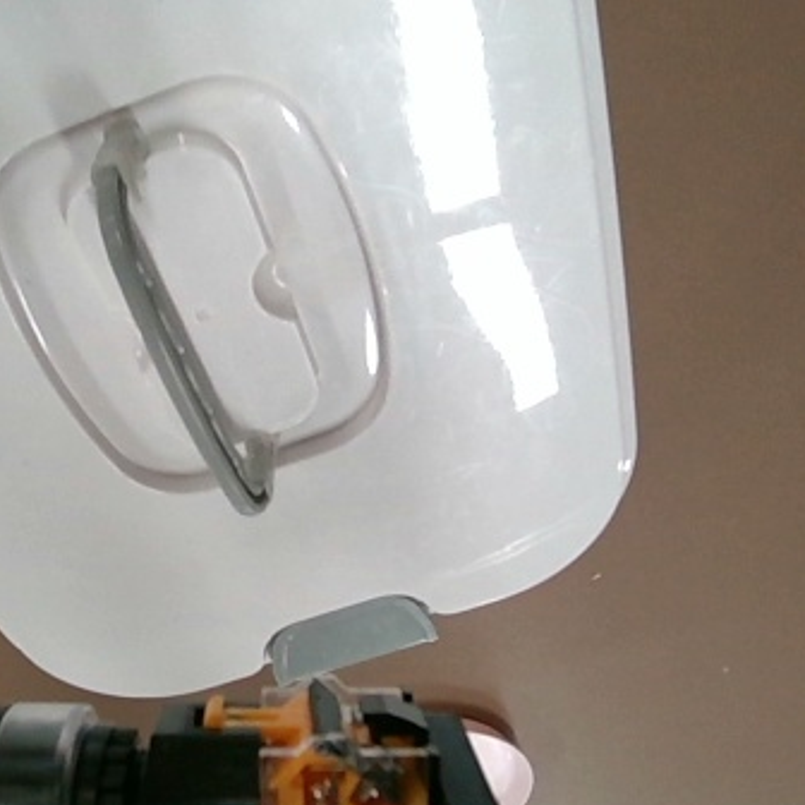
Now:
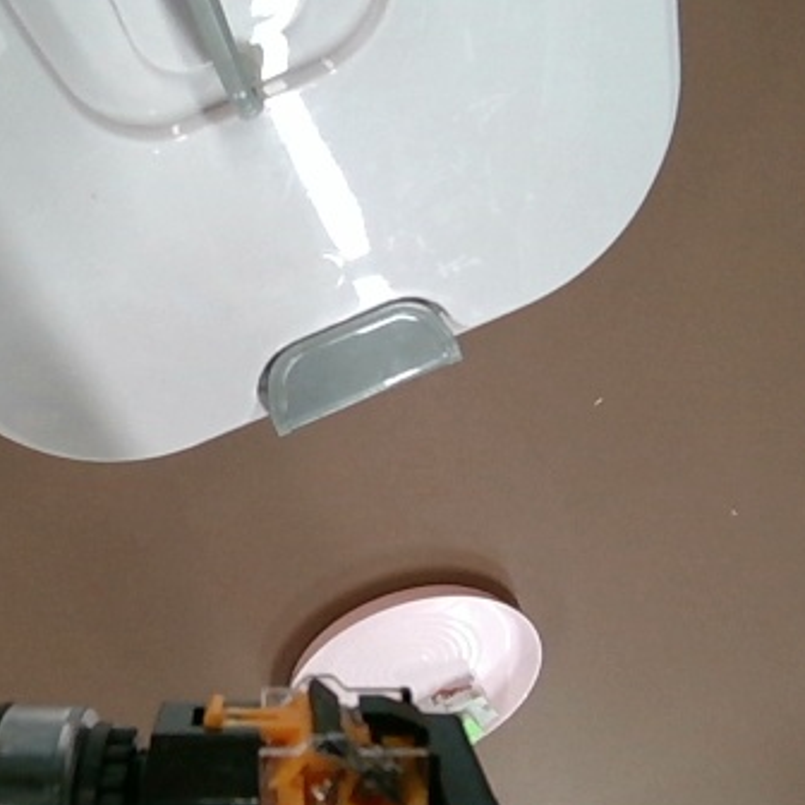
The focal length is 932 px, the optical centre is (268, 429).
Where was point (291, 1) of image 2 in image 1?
[302, 405]
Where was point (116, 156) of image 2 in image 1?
[154, 503]
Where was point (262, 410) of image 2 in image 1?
[267, 662]
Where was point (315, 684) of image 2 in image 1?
on the gripper
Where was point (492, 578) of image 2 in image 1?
[489, 711]
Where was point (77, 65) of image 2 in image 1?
[127, 443]
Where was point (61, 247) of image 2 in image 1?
[106, 560]
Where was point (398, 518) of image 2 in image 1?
[404, 660]
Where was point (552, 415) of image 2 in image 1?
[551, 585]
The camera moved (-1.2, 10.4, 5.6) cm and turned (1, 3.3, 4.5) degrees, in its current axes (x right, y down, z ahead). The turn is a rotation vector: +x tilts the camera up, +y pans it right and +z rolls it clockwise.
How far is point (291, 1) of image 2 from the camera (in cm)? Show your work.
In image 1: (302, 405)
Lens distortion: small
With the camera's turn undone = (302, 405) rotated by (-1, -3.3, -4.5) degrees = (247, 421)
Disparity in y = 421 - 1 = 420 px
Pixels from centre = 421 - 429 = -8 px
Depth = (focal length × move down - pixels from centre × move ahead) / disparity = (932 × 10.4 - (-8) × 5.6) / 420 = (9692.8 - (-44.8)) / 420 = 9737.6 / 420 = 23.2 cm
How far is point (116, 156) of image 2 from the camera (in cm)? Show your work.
In image 1: (154, 503)
Lens distortion: small
With the camera's turn undone = (154, 503) rotated by (-1, -3.3, -4.5) degrees = (106, 531)
Disparity in y = 531 - 156 = 375 px
Pixels from centre = 531 - 429 = 102 px
Depth = (focal length × move down - pixels from centre × move ahead) / disparity = (932 × 10.4 - 102 × 5.6) / 375 = (9692.8 - 571.2) / 375 = 9121.6 / 375 = 24.3 cm
